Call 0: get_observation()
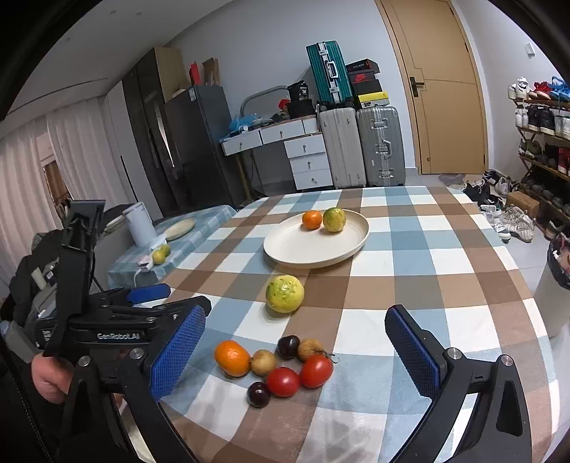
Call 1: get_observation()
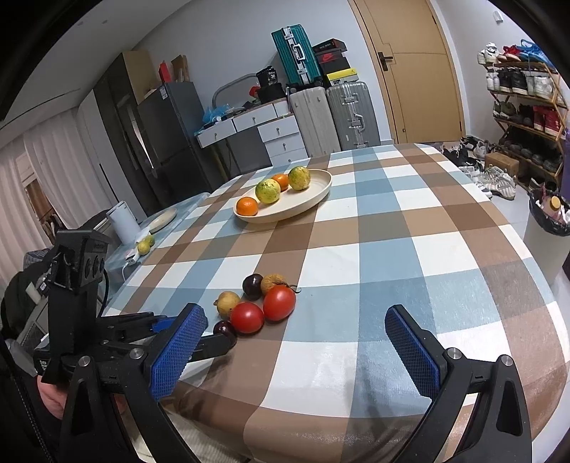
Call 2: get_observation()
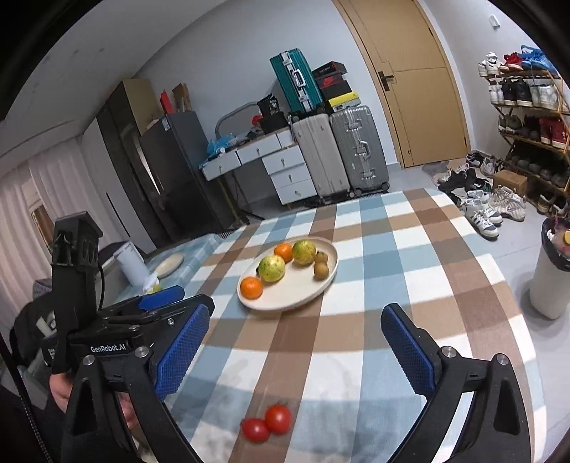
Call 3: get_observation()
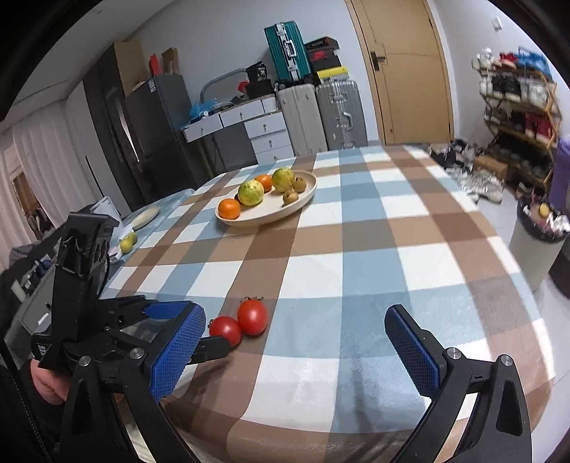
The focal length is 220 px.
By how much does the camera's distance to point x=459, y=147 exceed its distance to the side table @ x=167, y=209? roughly 69 cm
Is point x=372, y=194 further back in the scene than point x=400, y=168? no
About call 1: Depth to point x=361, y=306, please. roughly 19 cm
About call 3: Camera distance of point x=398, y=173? roughly 40 cm
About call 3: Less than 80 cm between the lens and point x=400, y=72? no
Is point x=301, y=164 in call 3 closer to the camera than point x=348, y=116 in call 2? yes
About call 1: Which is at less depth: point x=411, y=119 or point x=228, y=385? point x=228, y=385
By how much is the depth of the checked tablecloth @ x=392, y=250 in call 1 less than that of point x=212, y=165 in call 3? 203 cm
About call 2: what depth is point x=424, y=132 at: roughly 186 cm
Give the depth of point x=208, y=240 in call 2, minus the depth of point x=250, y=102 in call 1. -82 cm
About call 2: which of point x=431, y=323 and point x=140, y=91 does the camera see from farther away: point x=140, y=91
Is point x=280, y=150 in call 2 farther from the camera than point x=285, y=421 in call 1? yes
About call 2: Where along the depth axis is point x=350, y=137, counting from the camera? roughly 160 cm
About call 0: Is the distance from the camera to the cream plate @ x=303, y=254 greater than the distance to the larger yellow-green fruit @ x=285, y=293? yes
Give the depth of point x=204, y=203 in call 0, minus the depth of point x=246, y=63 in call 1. 73 cm
